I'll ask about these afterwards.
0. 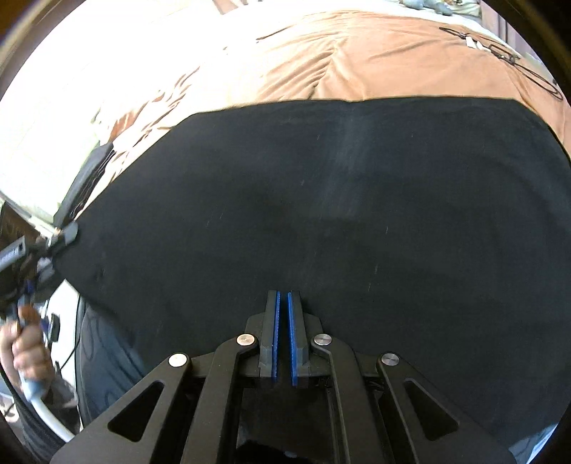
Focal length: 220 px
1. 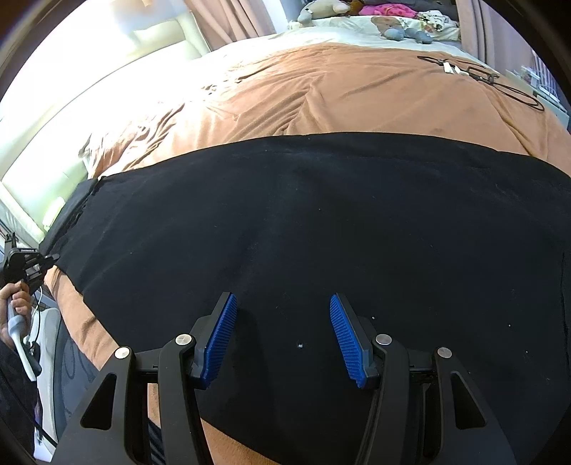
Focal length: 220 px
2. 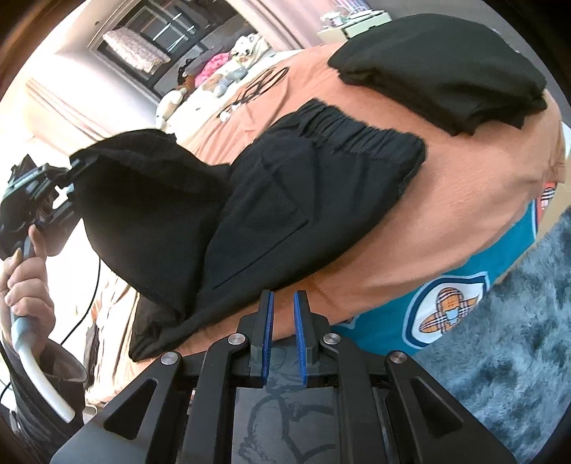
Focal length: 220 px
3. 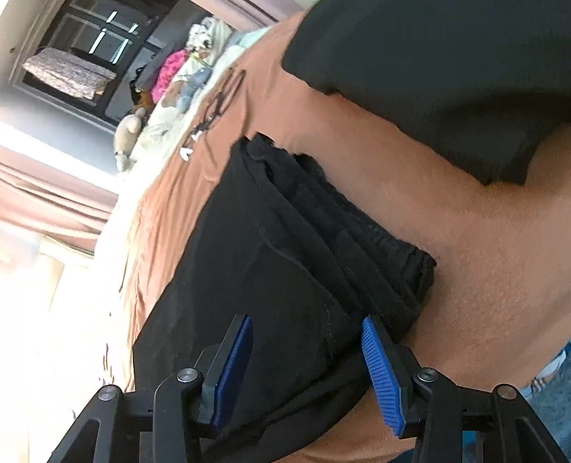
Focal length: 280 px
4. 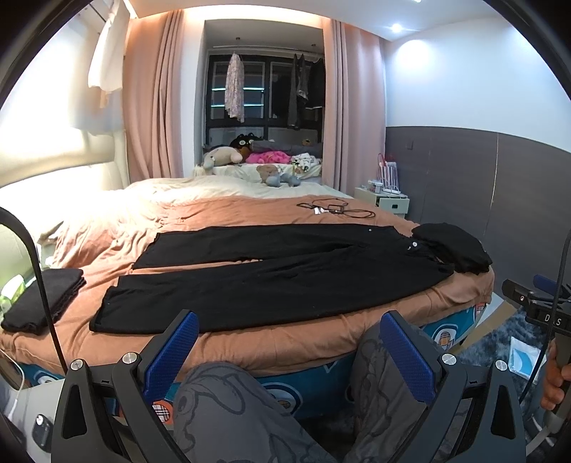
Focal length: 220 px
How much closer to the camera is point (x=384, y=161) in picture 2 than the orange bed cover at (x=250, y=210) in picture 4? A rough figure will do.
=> 0.86 m
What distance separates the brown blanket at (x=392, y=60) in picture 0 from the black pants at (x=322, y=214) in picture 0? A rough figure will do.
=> 0.36 m
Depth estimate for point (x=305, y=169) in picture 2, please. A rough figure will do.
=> 0.19 m
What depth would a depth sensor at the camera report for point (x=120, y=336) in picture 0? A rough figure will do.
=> 0.14 m
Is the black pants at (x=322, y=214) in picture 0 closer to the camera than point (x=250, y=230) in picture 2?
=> Yes
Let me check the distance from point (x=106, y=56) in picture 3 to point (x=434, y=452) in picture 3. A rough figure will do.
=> 2.36 m
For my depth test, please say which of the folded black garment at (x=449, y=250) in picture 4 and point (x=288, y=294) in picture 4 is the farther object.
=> The folded black garment at (x=449, y=250) in picture 4
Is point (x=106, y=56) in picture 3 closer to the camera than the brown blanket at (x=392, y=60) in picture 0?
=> No
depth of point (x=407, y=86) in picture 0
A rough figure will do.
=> 0.23 m
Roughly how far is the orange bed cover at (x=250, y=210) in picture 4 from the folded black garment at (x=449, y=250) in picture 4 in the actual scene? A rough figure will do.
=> 0.84 m
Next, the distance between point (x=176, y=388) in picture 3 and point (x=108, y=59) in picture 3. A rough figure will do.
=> 2.30 m
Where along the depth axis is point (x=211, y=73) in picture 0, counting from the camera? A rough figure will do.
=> 0.48 m
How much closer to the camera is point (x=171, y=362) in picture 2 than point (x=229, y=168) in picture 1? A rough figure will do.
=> 0.19 m
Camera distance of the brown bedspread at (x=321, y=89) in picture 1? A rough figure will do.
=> 0.37 m
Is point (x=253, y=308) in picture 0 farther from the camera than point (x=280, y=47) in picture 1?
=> No
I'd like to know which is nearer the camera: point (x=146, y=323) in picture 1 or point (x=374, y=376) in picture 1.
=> Point (x=374, y=376) in picture 1
